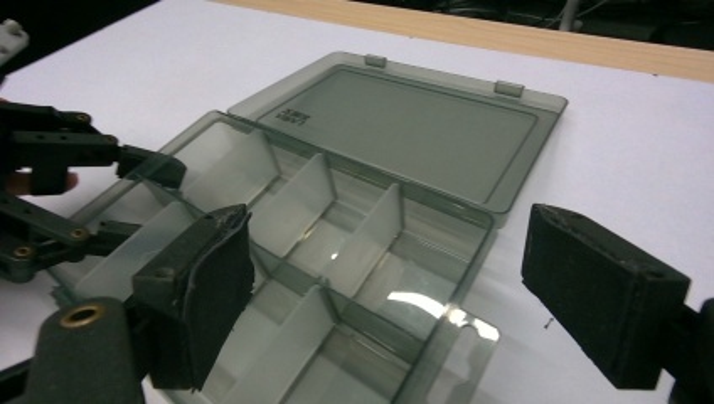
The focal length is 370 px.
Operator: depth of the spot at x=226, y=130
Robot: The spot at x=226, y=130 has a depth from the camera of 24.9 centimetres.
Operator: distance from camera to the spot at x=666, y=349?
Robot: The estimated depth of the spot at x=666, y=349 from the camera is 6.2 centimetres.
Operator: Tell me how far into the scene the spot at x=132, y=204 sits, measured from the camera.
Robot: The range from the camera to the spot at x=132, y=204 is 22.1 centimetres.
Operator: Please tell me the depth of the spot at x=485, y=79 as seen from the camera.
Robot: The spot at x=485, y=79 lies at roughly 29.5 centimetres from the camera.
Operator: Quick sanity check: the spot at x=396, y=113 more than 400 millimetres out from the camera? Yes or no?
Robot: No
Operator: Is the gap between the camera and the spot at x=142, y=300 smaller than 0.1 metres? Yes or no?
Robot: Yes
